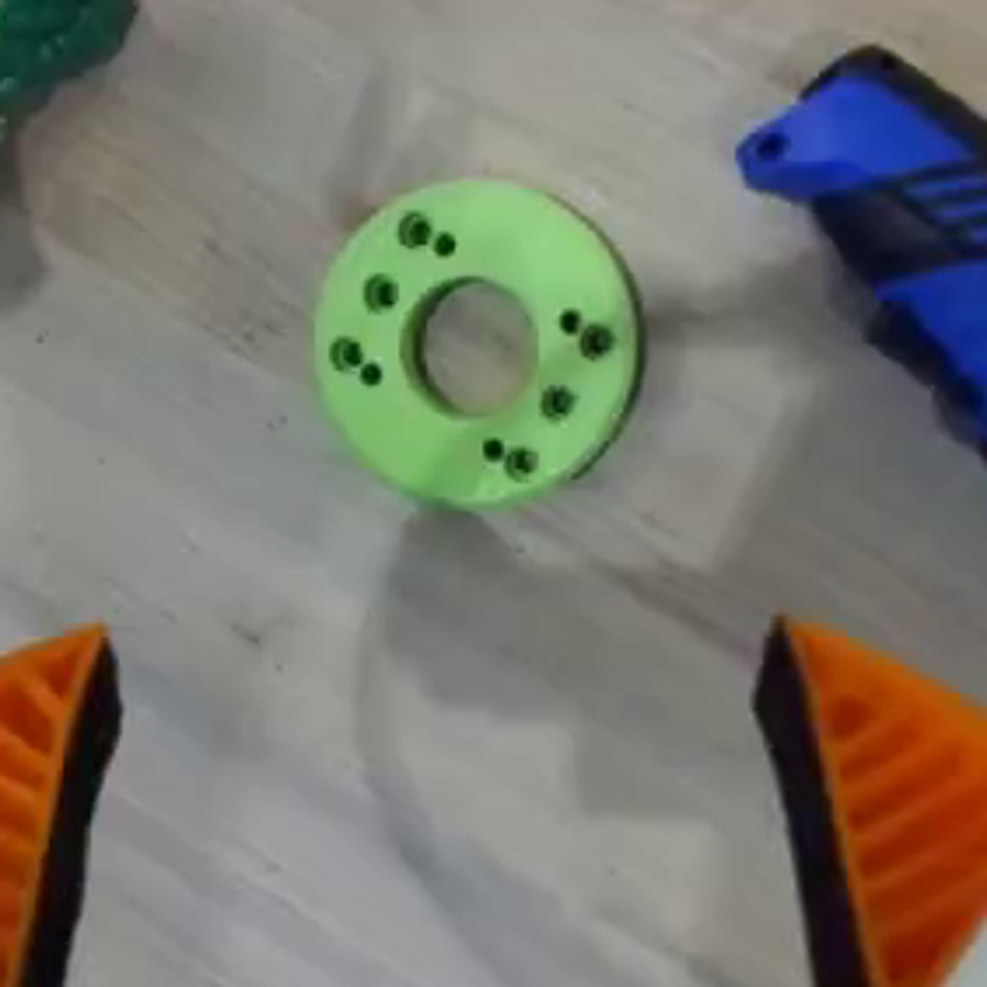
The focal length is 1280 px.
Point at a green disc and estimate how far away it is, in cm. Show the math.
Pixel: (474, 232)
Edge pixels: (477, 180), (477, 505)
Size in the image = 505 − 180 = 325 px
True size ≈ 8.7 cm
Depth = focal length × true size ÷ size in the image = 1280 × 8.7 ÷ 325 = 34.3 cm
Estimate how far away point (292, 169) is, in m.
0.370
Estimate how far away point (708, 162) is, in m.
0.347
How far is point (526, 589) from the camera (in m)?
0.380
